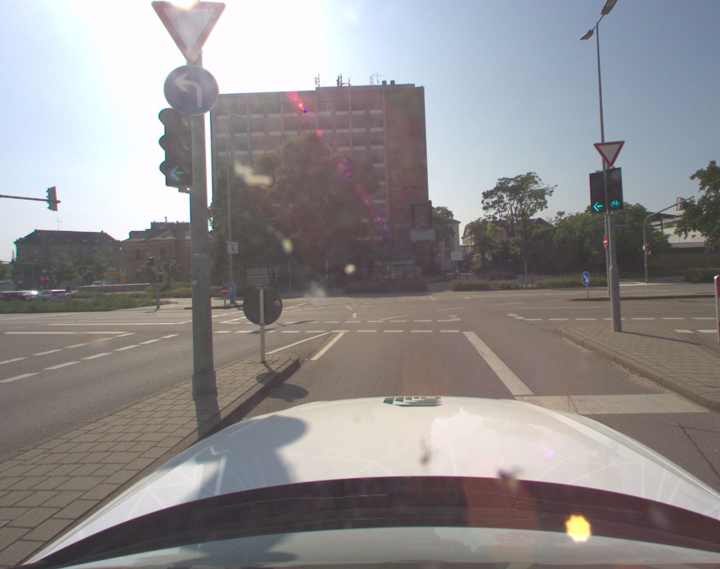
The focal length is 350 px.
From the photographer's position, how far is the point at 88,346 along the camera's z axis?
9661 millimetres

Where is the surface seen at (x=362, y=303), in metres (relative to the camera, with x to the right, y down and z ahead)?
(0.22, 1.02, 19.88)

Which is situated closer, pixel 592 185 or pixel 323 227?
pixel 592 185

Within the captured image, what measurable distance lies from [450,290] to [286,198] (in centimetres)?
2374

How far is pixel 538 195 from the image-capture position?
51.9 meters

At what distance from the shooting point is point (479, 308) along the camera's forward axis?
501 inches

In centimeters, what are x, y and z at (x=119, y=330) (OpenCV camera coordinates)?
(-760, 142, 1257)

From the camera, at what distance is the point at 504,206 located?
190 ft

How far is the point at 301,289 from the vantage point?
140ft

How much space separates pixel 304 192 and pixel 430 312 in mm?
33732

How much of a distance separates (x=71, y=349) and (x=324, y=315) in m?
6.96

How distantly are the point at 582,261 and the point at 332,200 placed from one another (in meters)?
35.3

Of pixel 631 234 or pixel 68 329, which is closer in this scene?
pixel 68 329

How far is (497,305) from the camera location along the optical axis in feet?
46.2

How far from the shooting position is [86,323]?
1599 cm

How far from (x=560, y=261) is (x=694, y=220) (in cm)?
1740

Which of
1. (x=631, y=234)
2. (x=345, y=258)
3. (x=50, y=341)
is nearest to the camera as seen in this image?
(x=50, y=341)

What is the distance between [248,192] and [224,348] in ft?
123

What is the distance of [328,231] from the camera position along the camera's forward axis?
44.5 metres

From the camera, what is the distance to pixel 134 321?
1573 centimetres

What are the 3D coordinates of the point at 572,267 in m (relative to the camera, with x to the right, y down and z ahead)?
(26.74, -2.02, 40.97)

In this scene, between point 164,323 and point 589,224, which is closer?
point 164,323

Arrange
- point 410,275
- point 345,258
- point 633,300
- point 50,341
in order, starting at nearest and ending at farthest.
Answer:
point 50,341
point 633,300
point 410,275
point 345,258
